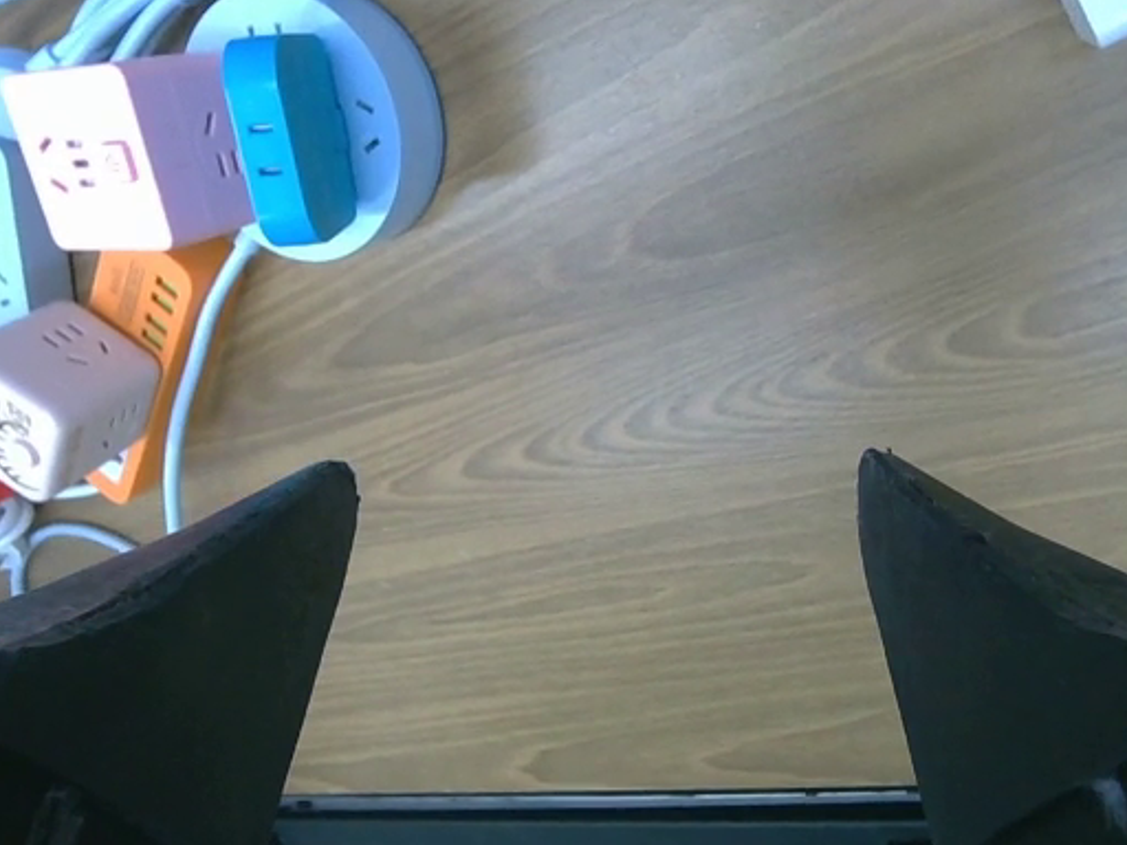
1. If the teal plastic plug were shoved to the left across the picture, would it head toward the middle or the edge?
The edge
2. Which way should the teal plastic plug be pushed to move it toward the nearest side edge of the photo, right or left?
Left
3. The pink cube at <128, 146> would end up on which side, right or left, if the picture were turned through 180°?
Right
